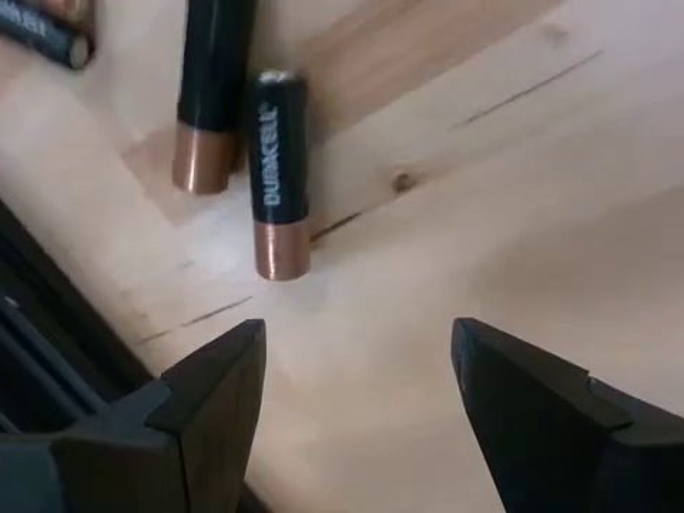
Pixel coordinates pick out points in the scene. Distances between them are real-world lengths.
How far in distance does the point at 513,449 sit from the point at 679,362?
6.8cm

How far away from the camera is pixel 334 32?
100 millimetres

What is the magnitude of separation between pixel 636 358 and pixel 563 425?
69 mm

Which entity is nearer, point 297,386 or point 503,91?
point 503,91

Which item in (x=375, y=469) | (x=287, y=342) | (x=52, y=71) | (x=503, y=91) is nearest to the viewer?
(x=503, y=91)

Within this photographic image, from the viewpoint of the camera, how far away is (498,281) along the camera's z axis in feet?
0.395

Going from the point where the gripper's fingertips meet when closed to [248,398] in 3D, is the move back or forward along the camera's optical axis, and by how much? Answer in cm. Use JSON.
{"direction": "back", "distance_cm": 2.2}

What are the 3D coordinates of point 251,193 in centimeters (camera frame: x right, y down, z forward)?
(-2.3, -1.6, 11.4)

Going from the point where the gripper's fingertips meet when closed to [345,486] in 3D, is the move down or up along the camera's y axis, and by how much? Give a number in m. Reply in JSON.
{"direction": "down", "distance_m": 0.070}

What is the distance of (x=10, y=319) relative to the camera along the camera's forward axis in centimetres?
15.5

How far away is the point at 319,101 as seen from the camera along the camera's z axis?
0.356 ft

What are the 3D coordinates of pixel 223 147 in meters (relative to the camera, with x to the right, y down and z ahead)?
(-0.029, -0.026, 0.110)

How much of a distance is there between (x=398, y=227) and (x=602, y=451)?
7.0 centimetres

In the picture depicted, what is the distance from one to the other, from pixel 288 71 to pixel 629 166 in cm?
7.7

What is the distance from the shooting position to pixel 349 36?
0.100 meters

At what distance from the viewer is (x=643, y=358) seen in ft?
0.398

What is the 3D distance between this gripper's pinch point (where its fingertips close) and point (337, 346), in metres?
0.036

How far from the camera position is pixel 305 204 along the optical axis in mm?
115

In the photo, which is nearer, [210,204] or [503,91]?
[503,91]

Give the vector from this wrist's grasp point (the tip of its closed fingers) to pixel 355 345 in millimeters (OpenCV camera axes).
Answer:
(-2, 7, 32)

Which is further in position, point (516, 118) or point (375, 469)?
point (375, 469)

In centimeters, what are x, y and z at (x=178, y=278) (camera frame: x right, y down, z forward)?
(-5.2, 0.7, 14.6)

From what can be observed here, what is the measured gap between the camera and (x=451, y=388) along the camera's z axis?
141 millimetres

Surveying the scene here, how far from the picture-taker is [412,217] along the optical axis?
0.384ft

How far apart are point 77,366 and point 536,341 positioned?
0.501 feet

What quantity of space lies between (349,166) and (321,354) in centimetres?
6.3

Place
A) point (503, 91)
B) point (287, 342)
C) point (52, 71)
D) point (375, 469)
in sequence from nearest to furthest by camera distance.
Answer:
point (503, 91) < point (52, 71) < point (287, 342) < point (375, 469)
